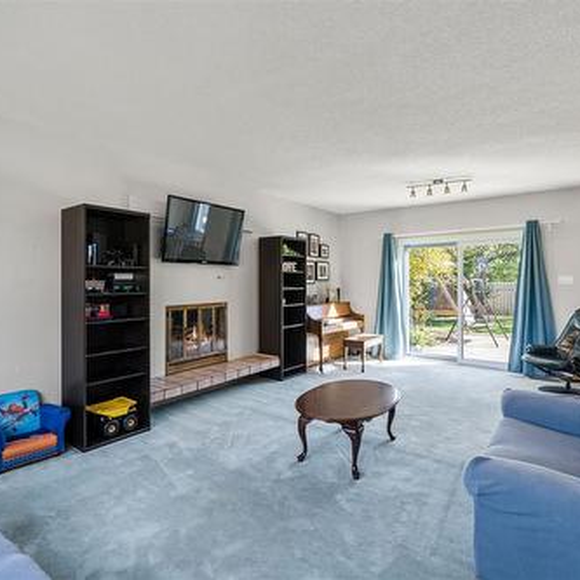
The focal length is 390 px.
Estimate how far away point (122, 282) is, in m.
3.558
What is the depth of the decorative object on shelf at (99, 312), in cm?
352.1
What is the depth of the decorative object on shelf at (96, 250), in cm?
350.8
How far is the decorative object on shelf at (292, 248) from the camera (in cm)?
562.9
